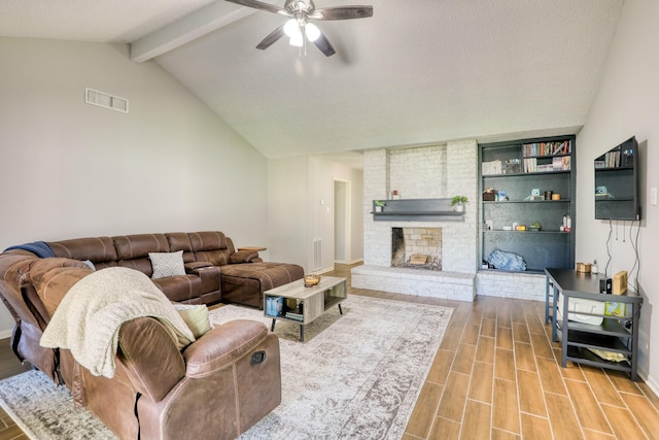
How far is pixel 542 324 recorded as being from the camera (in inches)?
133

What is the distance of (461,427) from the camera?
5.78 ft

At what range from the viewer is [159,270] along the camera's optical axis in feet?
12.8

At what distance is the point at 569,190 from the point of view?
4.39 m

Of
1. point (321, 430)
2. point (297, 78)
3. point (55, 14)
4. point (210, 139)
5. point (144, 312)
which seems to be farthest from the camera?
point (210, 139)

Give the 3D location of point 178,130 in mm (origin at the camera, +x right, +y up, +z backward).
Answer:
(-2397, 1423, -4812)

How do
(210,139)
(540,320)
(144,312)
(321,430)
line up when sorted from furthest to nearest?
1. (210,139)
2. (540,320)
3. (321,430)
4. (144,312)

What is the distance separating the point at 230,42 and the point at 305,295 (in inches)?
127

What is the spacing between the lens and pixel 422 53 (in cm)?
338

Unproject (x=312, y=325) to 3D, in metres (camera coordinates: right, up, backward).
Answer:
(-0.19, -1.16, -3.34)

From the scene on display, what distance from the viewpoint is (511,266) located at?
190 inches

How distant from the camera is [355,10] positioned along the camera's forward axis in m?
2.32

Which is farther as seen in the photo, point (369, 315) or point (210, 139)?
point (210, 139)

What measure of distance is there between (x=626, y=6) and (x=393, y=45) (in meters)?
1.97

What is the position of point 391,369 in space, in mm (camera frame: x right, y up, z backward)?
(495, -1185, -2404)

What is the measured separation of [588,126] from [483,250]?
7.31ft

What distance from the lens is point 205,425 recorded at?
1414mm

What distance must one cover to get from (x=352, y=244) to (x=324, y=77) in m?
4.55

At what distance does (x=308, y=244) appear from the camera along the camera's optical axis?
6.08 metres

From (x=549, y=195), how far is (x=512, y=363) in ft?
10.2

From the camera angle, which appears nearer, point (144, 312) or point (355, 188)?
point (144, 312)

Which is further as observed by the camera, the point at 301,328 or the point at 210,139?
the point at 210,139

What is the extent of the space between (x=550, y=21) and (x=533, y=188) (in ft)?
8.74
